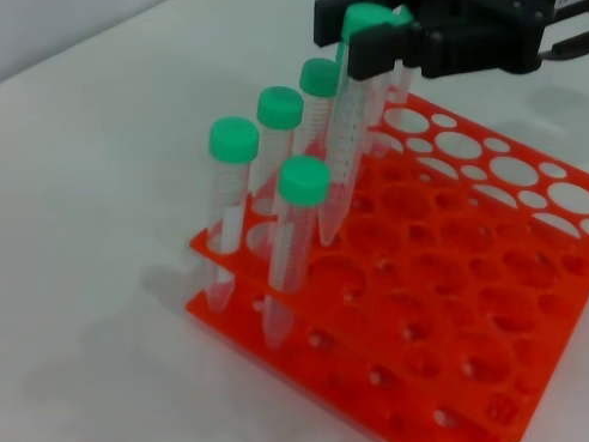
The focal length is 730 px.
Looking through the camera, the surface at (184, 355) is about 0.353 metres away.
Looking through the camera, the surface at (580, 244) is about 0.400 metres away.
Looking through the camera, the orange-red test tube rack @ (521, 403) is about 0.301 metres away.
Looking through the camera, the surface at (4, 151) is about 0.444 metres away.
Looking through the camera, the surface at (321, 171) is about 0.290 metres away.
